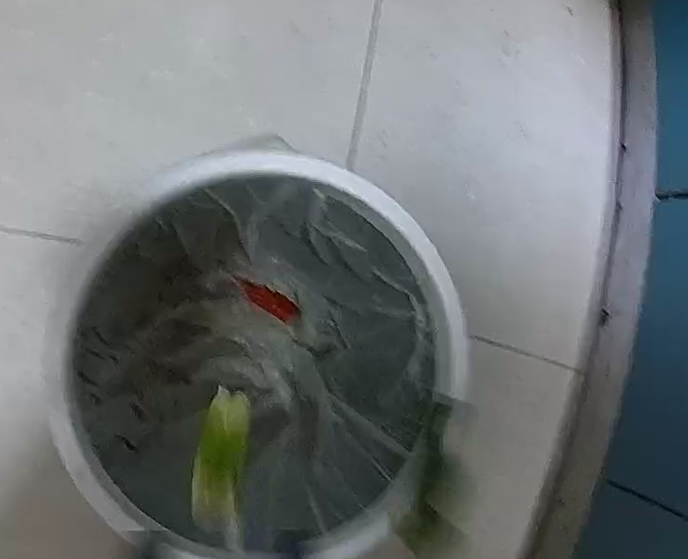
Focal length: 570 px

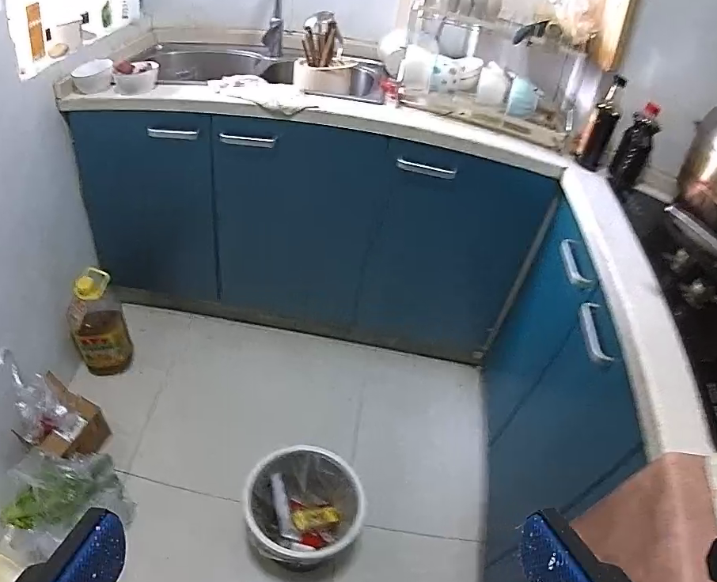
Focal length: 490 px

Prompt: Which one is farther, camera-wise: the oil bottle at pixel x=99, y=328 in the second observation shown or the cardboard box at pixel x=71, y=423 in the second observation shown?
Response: The oil bottle.

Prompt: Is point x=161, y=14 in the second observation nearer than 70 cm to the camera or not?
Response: Nope.

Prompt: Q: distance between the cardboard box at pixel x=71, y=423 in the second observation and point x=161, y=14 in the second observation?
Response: 129.0 cm.

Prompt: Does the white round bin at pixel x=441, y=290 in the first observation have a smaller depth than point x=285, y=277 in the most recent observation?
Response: Yep.

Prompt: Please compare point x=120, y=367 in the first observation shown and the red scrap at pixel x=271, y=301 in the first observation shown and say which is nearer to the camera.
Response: Point x=120, y=367 in the first observation shown.

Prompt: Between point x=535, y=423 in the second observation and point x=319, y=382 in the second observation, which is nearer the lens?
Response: Point x=535, y=423 in the second observation.

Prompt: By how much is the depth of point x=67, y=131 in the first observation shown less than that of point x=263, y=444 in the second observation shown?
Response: 72.8 cm.

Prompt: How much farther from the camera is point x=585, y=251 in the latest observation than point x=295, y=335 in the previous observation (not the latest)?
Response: 37.2 cm.

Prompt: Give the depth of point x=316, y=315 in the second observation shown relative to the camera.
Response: 143.1 cm.

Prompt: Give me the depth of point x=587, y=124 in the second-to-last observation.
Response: 71.4 cm.

